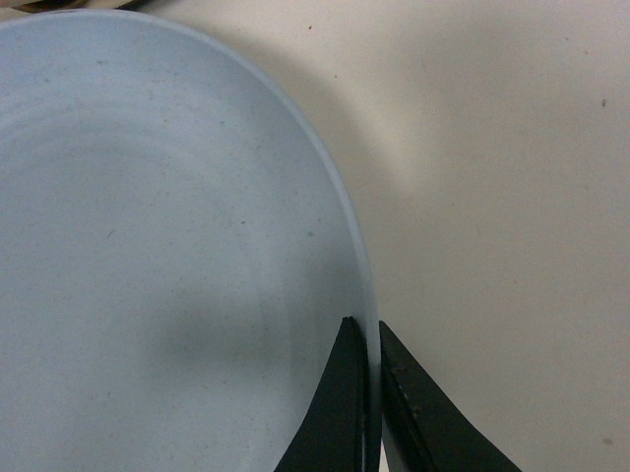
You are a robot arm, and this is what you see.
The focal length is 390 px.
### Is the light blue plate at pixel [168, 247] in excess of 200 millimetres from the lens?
no

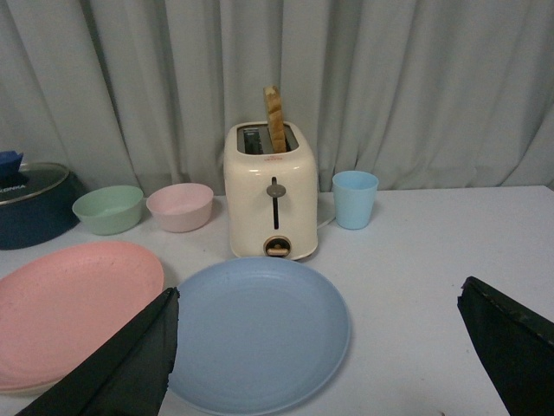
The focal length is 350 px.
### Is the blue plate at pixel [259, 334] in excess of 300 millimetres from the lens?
yes

